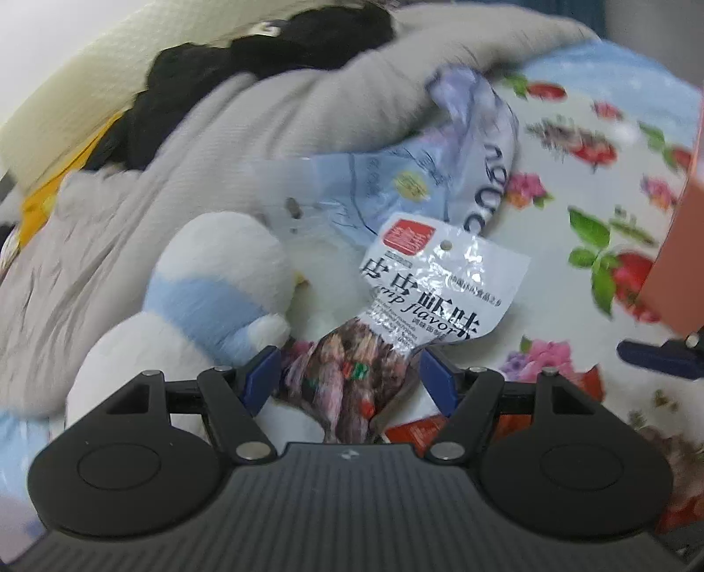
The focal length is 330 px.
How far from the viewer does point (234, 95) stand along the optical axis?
14.18 inches

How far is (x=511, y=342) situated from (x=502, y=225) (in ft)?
0.329

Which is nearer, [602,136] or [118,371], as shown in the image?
[118,371]

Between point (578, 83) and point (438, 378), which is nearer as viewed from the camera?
point (438, 378)

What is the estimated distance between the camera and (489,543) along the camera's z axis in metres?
0.034

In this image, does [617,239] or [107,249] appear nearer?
[617,239]

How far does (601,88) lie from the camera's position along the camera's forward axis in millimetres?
333

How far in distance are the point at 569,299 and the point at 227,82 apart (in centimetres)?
48.2

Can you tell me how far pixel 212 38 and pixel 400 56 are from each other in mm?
1267

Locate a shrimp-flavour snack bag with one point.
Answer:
[395, 317]

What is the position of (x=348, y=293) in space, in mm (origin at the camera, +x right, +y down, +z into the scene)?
(-2, 11, 220)

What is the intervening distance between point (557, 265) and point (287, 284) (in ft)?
0.607

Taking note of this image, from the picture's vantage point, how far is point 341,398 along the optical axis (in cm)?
17.2

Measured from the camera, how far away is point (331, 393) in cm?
17.6

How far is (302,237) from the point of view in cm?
22.4

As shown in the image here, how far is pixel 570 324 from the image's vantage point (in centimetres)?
17.6

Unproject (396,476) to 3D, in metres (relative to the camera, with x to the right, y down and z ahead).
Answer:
(0.008, 0.037, 0.052)

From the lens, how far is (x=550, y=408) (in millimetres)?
68
